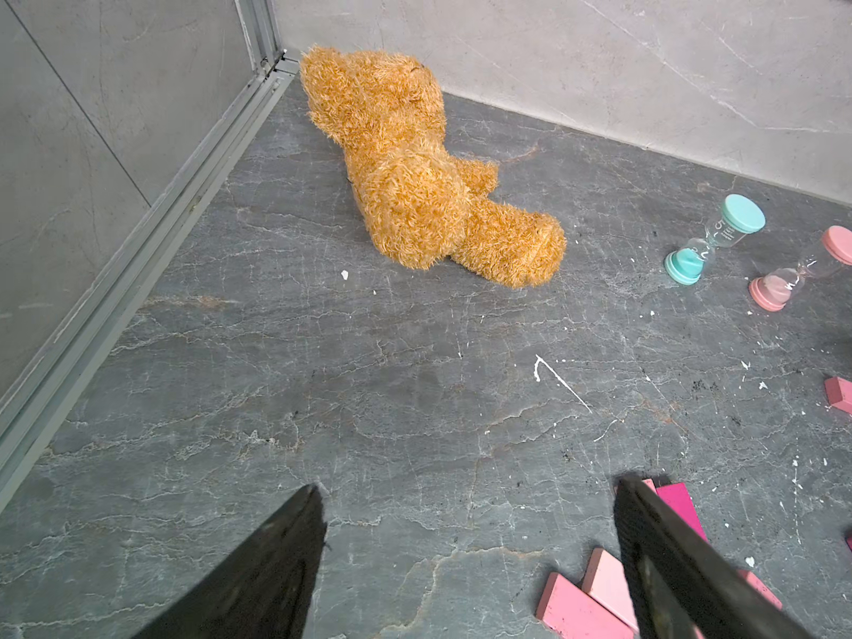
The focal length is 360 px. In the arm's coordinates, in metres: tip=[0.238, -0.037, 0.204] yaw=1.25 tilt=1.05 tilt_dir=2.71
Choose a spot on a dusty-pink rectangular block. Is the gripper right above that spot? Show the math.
Dusty-pink rectangular block: pixel (604, 584)
Where the gripper would land: (422, 535)
Offset right in the image ≈ 0.131 m
Offset up in the image ≈ -0.029 m
Image right, in the arm's axes = (cos(yaw), sin(yaw)) = (cos(1.25), sin(1.25)) = (0.315, 0.949)
Image up, in the arm's axes = (-sin(yaw), cos(yaw)) = (-0.949, 0.315)
Move = offset right * image right + offset up * image up = 0.131 * (0.315, 0.949) + (-0.029) * (-0.949, 0.315) = (0.069, 0.115) m
Goal = tip + move = (0.238, -0.037) + (0.069, 0.115) = (0.307, 0.078) m
Length of the move = sqrt(0.069^2 + 0.115^2) = 0.134 m
Lined up (within 0.02 m)? 0.134 >= 0.02, so no
